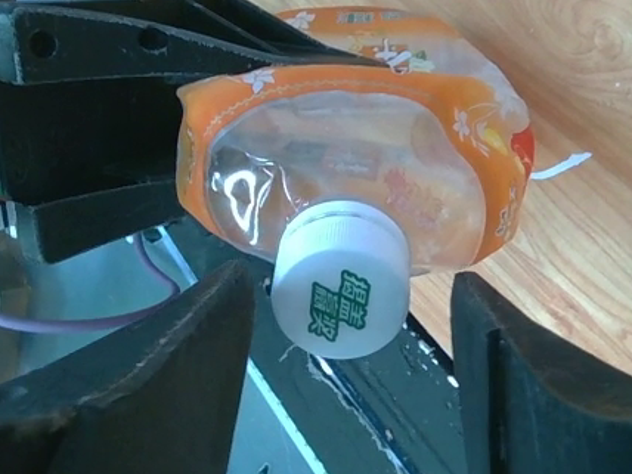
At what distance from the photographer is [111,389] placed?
7.9 centimetres

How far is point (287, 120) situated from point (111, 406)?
111 millimetres

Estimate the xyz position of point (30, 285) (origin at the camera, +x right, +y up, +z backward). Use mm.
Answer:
(-317, -53, -742)

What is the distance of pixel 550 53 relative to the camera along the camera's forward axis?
0.860 feet

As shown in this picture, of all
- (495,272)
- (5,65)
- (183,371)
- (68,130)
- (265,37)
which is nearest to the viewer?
(183,371)

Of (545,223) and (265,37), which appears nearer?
(265,37)

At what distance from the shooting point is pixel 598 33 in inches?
9.66

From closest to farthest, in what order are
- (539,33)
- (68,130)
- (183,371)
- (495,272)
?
1. (183,371)
2. (68,130)
3. (539,33)
4. (495,272)

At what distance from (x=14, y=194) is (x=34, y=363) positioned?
2.031ft

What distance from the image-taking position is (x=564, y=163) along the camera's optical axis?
0.859 feet

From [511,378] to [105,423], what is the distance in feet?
0.155

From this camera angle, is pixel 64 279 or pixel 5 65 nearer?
pixel 5 65

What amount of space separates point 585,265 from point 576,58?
0.087 meters

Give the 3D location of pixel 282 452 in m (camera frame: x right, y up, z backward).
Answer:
(-0.020, -0.140, -0.426)

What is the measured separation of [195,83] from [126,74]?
0.024 meters

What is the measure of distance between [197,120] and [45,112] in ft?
0.185

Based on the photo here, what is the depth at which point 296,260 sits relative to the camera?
13.6 cm

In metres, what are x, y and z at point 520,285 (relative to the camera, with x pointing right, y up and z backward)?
(0.094, -0.022, -0.283)

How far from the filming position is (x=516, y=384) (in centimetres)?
7.6

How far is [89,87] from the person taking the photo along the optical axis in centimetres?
21.3

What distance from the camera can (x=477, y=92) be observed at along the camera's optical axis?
0.182 m

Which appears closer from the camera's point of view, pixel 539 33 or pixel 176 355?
pixel 176 355

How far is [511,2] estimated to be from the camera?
27.4cm
